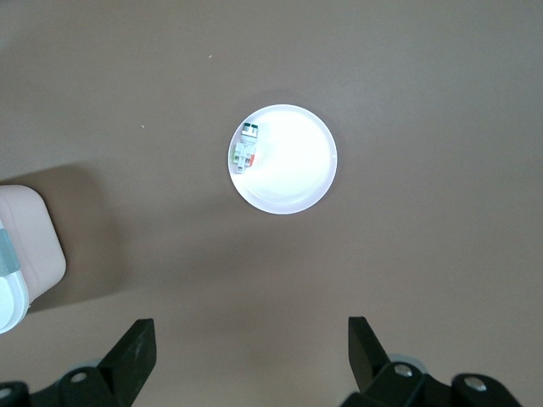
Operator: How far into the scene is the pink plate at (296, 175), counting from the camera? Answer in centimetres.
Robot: about 57.6 centimetres
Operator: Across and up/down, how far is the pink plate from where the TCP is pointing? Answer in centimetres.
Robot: 5.5 centimetres to the right / 6.3 centimetres up
